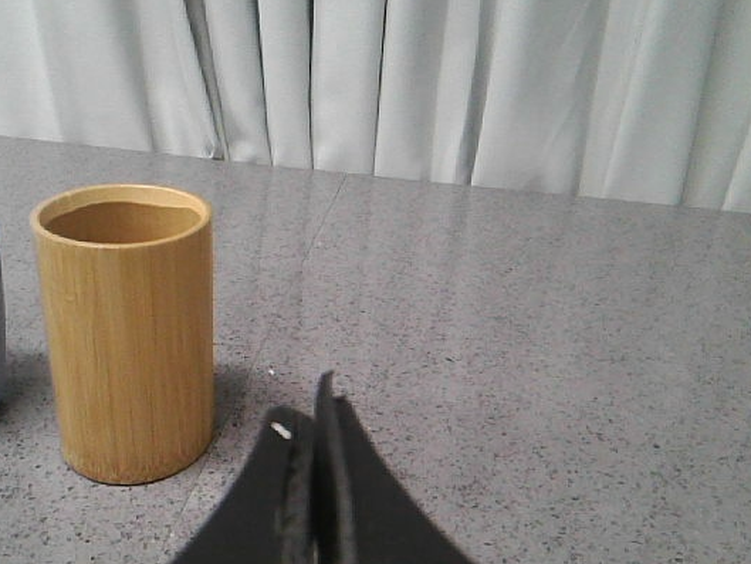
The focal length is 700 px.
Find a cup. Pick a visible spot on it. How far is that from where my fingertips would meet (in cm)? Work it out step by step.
Where the fingertips would meet: at (315, 458), depth ≈ 11.7 cm
Cup: at (124, 250), depth ≈ 29.7 cm
Forward = object depth − fingertip depth = 29.7 − 11.7 = 18.0 cm
Right of the fingertips ≈ -7.6 cm
Down from the fingertips ≈ -3.9 cm
Straight-line distance = √(forward² + right² + down²) = √(18.0² + (-7.6)² + (-3.9)²) = 19.9 cm
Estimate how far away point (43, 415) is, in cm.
39.6
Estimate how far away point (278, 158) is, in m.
0.812
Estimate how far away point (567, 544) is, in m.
0.325
